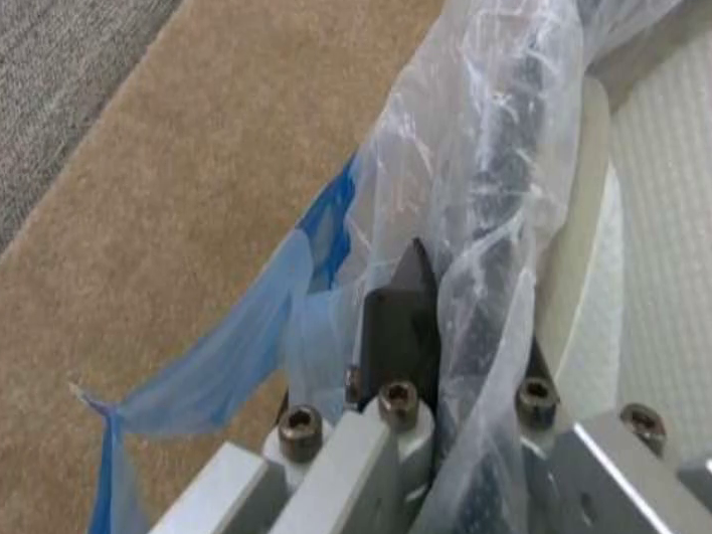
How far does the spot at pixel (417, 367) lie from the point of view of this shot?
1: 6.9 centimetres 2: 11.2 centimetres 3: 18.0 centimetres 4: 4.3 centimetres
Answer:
2
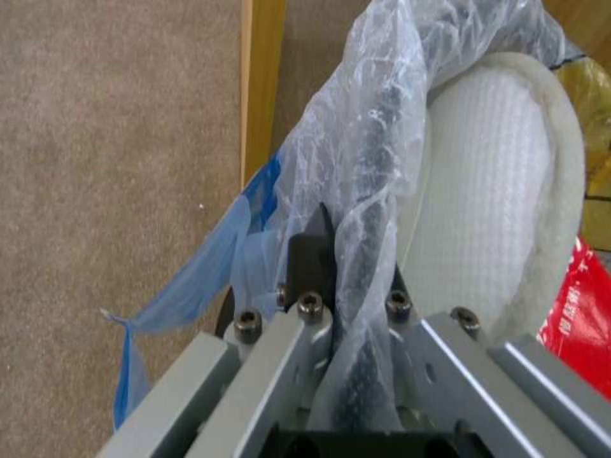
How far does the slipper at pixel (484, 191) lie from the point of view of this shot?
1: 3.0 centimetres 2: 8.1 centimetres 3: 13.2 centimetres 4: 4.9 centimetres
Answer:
3
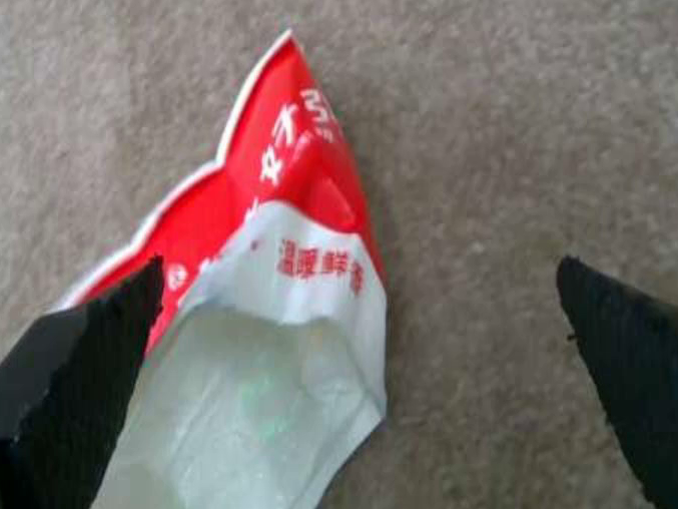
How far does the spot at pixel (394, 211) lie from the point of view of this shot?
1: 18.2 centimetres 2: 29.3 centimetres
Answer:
1
